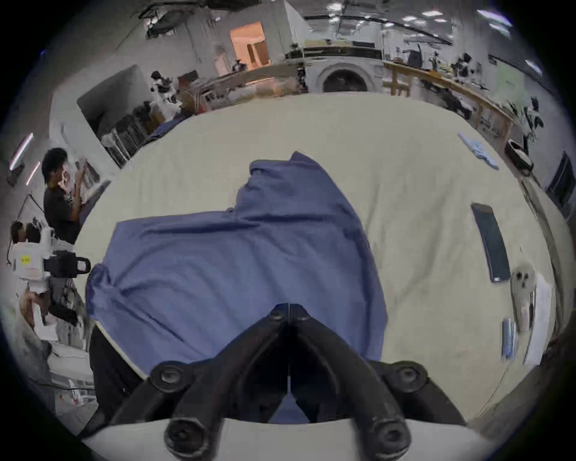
The spot at pixel <168, 254> or the spot at pixel <376, 140>, which one's closer?

spot at pixel <168, 254>

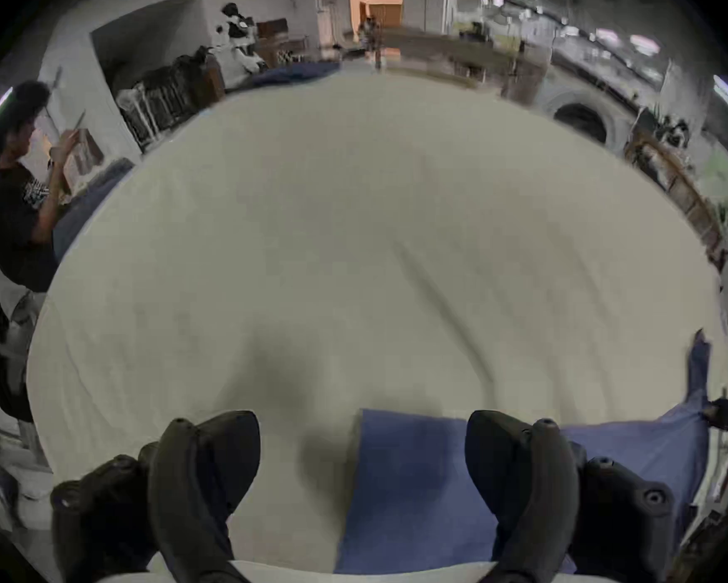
The spot at pixel <535, 263> or the spot at pixel <385, 179>, which one's closer?

spot at pixel <535, 263>

